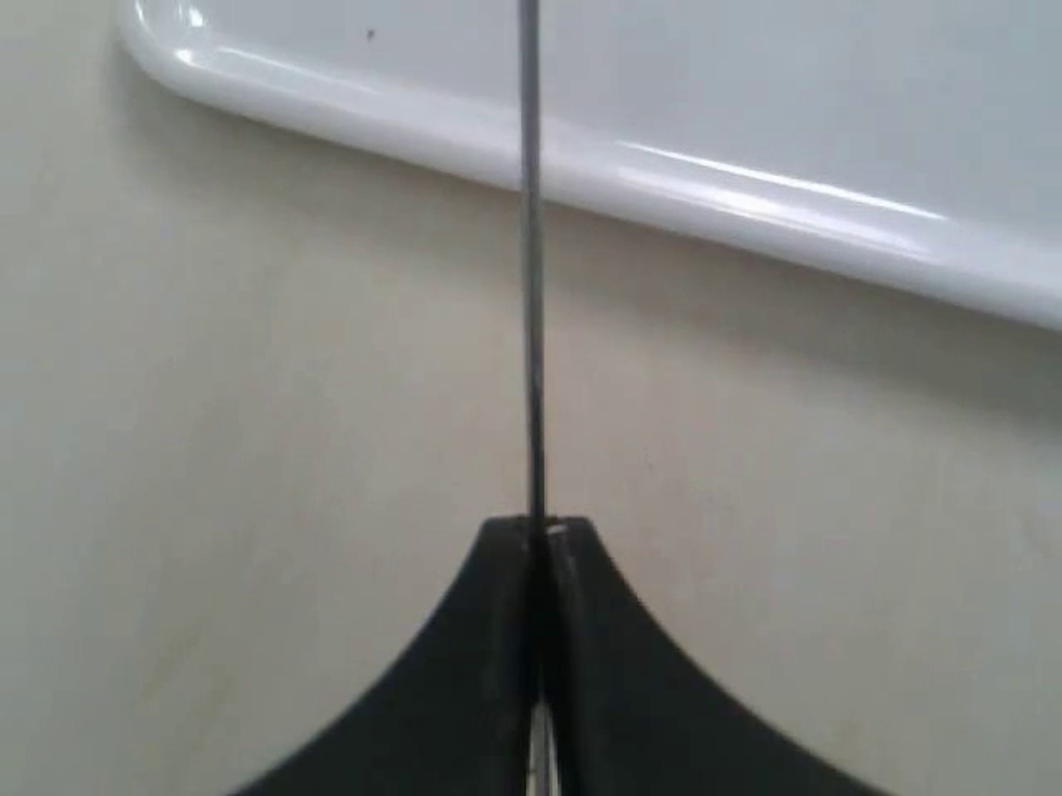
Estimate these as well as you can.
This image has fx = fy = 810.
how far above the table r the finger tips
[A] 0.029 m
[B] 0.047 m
[B] 0.047 m
